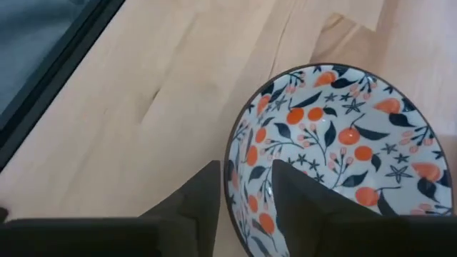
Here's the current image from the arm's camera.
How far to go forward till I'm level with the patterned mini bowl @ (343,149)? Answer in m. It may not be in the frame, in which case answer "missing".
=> around 0.041 m
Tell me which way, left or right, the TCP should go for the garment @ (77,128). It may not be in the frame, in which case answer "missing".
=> missing
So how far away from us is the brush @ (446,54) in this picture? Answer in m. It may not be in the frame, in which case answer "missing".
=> missing
